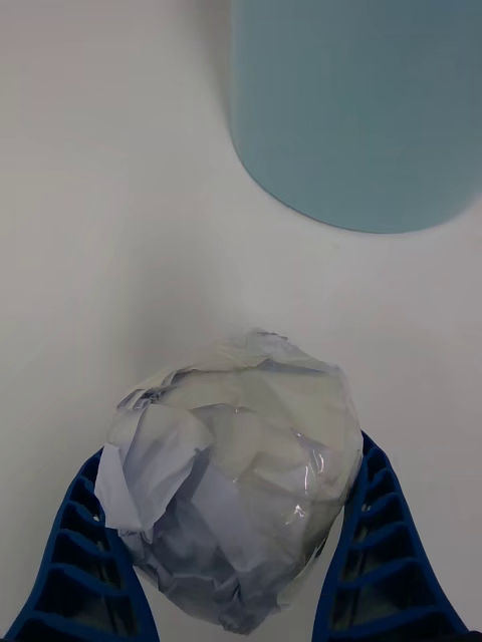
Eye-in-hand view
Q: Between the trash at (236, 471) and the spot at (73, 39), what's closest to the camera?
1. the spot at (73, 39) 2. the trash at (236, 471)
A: 2
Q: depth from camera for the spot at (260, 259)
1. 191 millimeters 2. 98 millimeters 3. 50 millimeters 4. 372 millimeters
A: 1
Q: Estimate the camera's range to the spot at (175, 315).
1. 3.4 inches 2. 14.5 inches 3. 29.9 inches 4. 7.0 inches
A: 4
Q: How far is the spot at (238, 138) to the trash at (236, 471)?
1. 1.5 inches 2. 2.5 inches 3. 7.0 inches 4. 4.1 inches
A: 3
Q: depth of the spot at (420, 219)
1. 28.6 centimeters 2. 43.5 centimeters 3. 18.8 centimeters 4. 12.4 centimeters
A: 3
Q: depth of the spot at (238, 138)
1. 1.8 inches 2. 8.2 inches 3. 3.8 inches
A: 2
